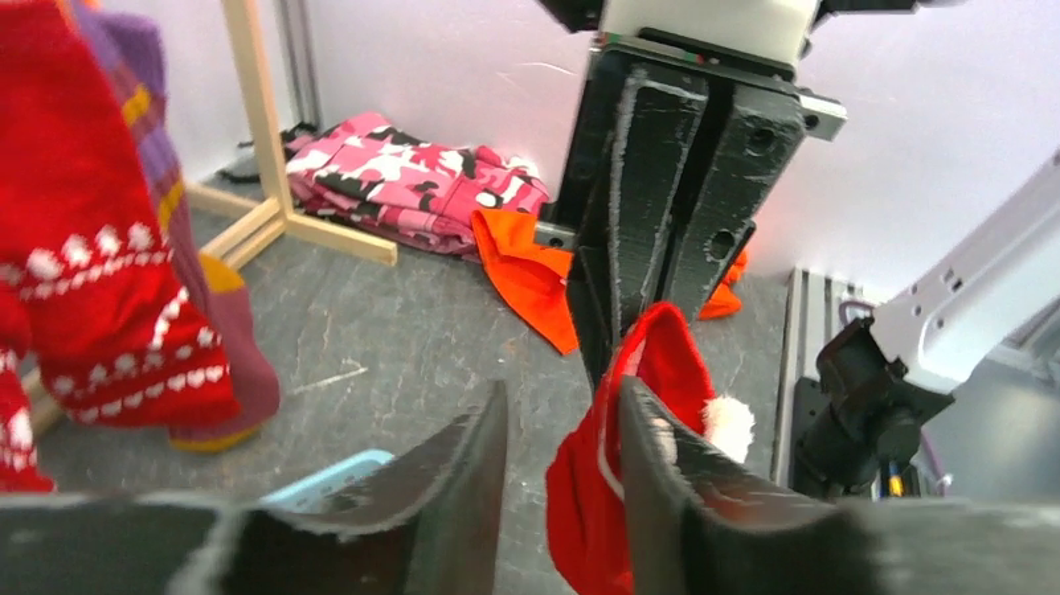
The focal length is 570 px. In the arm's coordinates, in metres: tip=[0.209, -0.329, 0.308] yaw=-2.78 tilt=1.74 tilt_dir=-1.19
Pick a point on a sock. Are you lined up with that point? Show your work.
Sock: pixel (126, 344)
Spot straight below the gripper: below the image
Error right in the image ≈ -0.206 m
Error up in the image ≈ 0.105 m
Image right, in the arm's axes = (cos(yaw), sin(yaw)) = (cos(-2.78), sin(-2.78)) = (-0.935, -0.354)
Image up, in the arm's axes = (-sin(yaw), cos(yaw)) = (0.354, -0.935)
Move = error right · image right + error up · image up = -0.206 · (-0.935, -0.354) + 0.105 · (0.354, -0.935) = (0.230, -0.025) m
New position = tip + move = (0.209, -0.329) + (0.230, -0.025) = (0.439, -0.354) m
Distance to move = √(0.230² + (-0.025)²) = 0.231 m
Lined up (within 0.02 m)? 0.231 ≥ 0.02, so no
